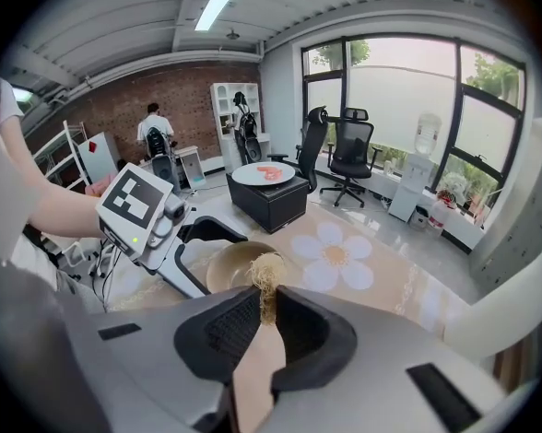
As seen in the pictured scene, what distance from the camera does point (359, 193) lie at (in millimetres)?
2013

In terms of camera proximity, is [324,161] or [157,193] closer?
[157,193]

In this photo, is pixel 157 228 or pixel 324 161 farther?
pixel 324 161

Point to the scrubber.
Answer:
(263, 277)

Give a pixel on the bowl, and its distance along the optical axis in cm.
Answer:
[234, 264], 22.3 cm

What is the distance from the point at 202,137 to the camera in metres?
2.618

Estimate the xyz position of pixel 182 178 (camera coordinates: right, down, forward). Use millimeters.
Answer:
(-1789, -776, 2473)

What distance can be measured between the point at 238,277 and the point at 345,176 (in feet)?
5.641

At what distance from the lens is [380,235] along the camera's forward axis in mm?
1353

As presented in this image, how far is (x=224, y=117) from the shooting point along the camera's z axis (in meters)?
2.493

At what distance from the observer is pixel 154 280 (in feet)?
0.725

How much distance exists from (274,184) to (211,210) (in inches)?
5.68

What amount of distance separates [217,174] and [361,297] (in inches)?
129.43

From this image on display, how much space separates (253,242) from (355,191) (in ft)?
7.608

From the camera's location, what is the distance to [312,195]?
6.642 ft

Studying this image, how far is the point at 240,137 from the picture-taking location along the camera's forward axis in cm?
246.8

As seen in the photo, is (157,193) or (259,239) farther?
(259,239)

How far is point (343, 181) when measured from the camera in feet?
7.370

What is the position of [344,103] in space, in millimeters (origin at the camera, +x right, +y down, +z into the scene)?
(1239, -1910, 1818)
